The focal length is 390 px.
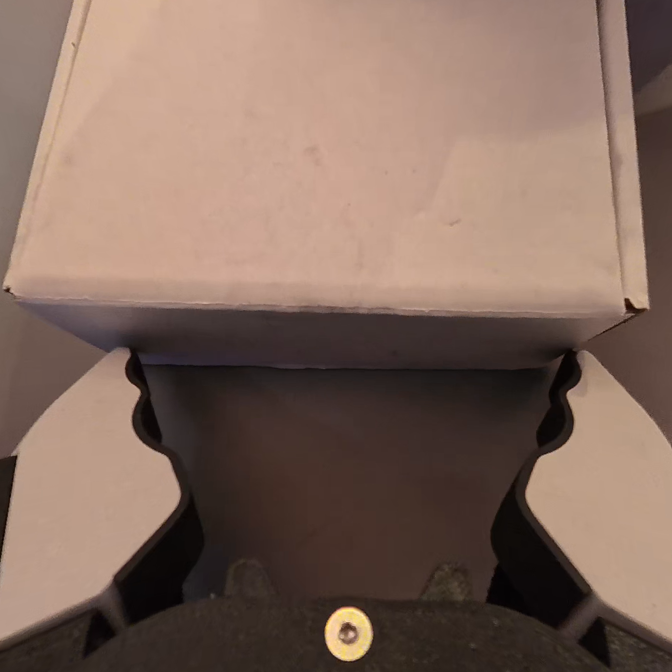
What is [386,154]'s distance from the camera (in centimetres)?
10.0

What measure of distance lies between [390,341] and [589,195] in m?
0.059

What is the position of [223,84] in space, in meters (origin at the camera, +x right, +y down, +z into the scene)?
(-0.030, -0.067, 0.111)

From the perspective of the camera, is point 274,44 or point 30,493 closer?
point 30,493

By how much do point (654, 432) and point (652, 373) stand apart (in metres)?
0.063

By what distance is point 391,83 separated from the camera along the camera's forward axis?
0.106 metres

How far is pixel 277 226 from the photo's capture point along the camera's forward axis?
0.320ft

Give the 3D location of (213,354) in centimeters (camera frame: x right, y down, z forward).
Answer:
(-3.9, 0.7, 12.9)

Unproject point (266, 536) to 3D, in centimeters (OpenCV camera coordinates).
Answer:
(-2.3, 6.8, 13.0)

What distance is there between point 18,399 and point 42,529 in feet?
0.373

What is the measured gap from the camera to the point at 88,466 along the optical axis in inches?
3.02

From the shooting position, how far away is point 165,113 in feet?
0.361

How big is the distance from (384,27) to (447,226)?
0.062 m

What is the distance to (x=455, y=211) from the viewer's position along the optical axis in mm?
94

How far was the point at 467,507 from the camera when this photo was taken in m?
0.125

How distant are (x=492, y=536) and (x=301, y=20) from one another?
0.139 metres

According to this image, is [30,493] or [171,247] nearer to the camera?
[30,493]

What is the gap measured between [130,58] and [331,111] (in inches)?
2.36

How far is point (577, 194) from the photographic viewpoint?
0.302ft

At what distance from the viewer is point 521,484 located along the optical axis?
7.1 centimetres
